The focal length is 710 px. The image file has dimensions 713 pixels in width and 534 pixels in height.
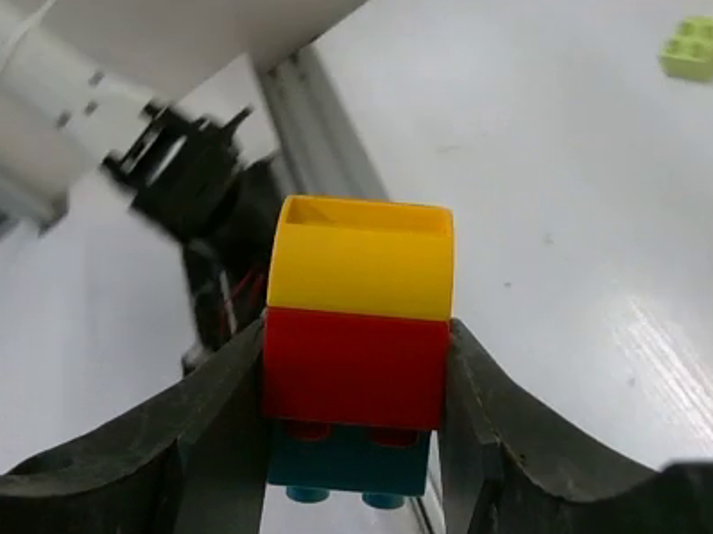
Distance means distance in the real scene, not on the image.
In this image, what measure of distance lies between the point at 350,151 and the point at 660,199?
0.278 metres

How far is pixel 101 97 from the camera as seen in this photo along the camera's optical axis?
47.9cm

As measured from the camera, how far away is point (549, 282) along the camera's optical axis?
1.436 ft

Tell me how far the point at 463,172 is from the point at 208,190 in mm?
188

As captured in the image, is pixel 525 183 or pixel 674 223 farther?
pixel 525 183

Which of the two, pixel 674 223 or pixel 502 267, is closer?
pixel 674 223

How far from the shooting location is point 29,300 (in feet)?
2.568

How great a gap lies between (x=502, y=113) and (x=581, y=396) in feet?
0.784

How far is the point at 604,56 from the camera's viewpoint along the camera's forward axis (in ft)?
1.660

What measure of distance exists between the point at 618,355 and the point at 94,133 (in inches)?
14.30

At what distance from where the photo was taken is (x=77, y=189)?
2.818ft

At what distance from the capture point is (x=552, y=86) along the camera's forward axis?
51.9 cm

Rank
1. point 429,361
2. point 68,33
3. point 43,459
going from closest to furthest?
point 43,459, point 429,361, point 68,33

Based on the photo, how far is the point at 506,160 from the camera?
0.509 m

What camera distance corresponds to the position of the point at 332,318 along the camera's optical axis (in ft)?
0.392

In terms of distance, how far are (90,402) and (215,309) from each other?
0.495 ft

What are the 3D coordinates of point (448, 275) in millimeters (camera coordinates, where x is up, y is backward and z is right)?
(-1, -121, 16)

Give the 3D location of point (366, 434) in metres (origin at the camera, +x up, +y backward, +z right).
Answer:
(-0.030, -0.128, 0.002)

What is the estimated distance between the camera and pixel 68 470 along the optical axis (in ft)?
0.233

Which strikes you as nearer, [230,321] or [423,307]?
[423,307]

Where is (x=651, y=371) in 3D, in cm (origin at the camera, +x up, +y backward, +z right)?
(-5.6, -37.5, 15.9)

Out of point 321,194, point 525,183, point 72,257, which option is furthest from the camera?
point 72,257

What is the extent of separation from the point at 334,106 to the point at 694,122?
332 millimetres
